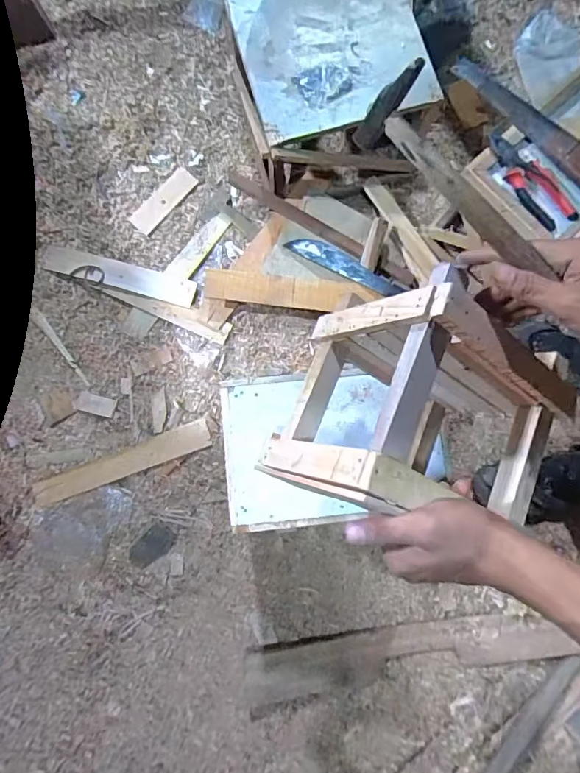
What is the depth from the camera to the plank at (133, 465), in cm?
86.7
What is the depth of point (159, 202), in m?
0.976
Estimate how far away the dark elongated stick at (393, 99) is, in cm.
34.3
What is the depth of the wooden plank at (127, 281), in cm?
94.9
